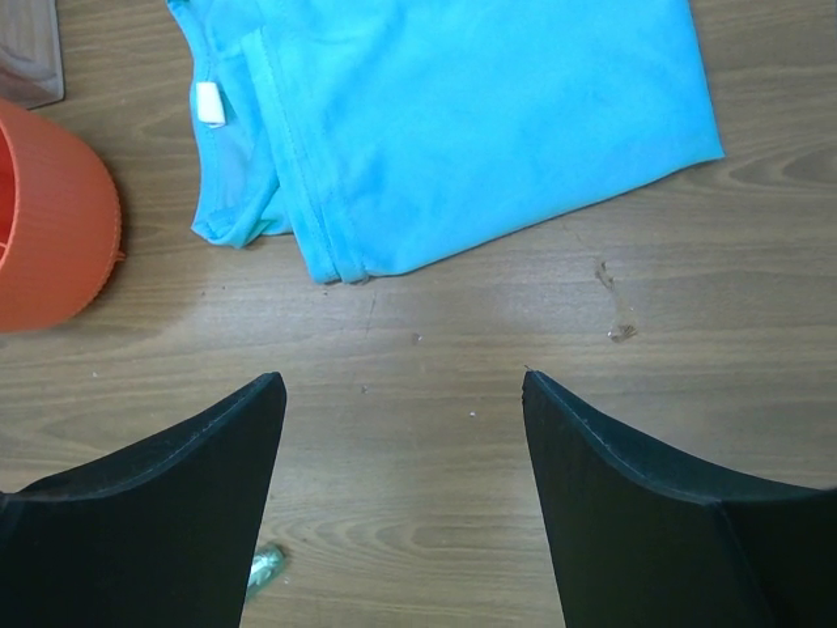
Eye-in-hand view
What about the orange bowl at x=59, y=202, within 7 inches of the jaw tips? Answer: No.
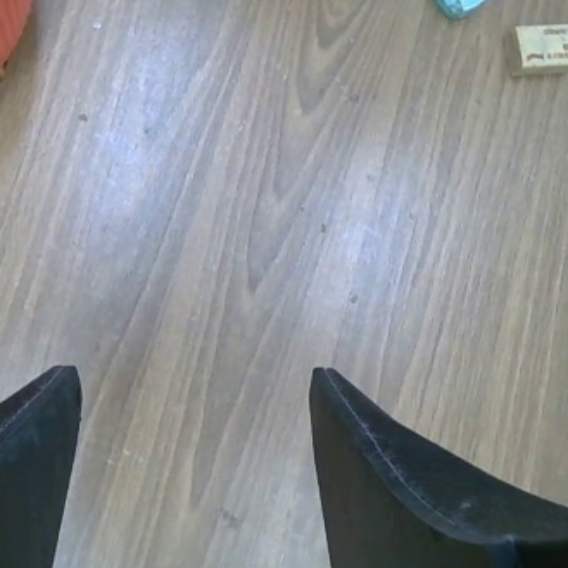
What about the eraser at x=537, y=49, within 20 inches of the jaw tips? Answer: Yes.
